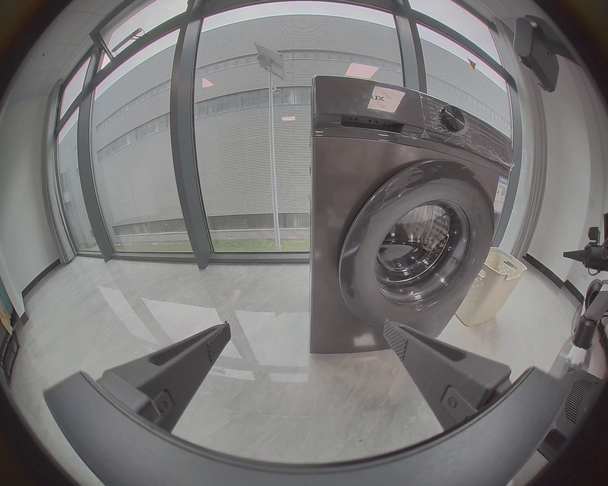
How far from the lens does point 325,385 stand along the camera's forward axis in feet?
1.53

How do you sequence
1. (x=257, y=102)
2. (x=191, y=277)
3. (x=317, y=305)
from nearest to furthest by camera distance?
(x=317, y=305) → (x=257, y=102) → (x=191, y=277)

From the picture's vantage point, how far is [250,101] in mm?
780

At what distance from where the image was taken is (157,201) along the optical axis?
3.362 ft

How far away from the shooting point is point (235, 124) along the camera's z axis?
841 millimetres

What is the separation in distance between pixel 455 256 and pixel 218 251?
1434 millimetres

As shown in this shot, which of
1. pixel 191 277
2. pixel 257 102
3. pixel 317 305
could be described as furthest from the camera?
pixel 191 277

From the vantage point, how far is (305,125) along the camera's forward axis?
859mm

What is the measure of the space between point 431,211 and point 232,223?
115.7 cm

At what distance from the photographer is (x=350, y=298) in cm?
38.2

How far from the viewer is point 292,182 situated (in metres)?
1.02

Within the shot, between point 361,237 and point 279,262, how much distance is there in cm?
94.5

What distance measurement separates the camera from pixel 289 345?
62.1 centimetres

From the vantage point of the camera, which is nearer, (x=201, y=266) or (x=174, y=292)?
(x=174, y=292)

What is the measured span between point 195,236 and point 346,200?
109.0 cm

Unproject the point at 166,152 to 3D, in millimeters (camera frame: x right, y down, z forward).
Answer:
(-980, -640, 866)

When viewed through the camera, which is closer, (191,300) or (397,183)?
(397,183)

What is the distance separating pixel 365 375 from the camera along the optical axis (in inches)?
19.13

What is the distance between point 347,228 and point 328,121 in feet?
0.70

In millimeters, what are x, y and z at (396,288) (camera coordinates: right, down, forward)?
(294, 146, 470)

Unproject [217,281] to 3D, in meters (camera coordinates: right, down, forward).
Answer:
(-0.580, 0.258, 1.013)

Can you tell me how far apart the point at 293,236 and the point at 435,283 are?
3.051 ft

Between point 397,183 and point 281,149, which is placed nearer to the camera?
point 397,183
